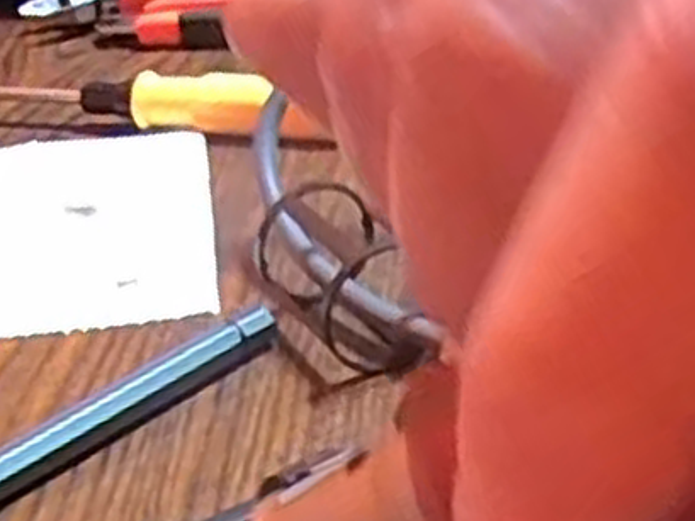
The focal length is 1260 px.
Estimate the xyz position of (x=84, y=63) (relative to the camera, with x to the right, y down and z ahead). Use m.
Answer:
(-0.110, -0.082, 0.522)

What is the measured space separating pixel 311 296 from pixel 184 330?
0.037 m

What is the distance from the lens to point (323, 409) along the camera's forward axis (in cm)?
29.6

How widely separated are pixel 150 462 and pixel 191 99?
188 millimetres

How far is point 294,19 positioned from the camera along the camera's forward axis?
107mm

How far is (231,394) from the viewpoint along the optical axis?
30.1cm

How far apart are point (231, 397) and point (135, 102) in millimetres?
174

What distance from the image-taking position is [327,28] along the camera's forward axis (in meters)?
0.107

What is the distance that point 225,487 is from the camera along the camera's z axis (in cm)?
27.1

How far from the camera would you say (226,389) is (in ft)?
0.995

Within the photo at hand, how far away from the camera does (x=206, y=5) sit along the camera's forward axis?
1.764ft

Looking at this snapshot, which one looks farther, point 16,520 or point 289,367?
point 289,367

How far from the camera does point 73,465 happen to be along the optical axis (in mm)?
279

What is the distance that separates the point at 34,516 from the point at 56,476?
1.3cm

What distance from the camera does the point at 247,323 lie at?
0.315m

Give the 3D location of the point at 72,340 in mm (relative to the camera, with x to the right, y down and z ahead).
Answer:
(-72, 21, 327)

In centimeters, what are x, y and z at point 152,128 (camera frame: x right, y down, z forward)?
(-7.0, -4.7, 44.6)

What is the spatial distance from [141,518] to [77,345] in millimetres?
75

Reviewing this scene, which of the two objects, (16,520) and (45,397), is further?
(45,397)

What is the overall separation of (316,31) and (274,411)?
0.197 m
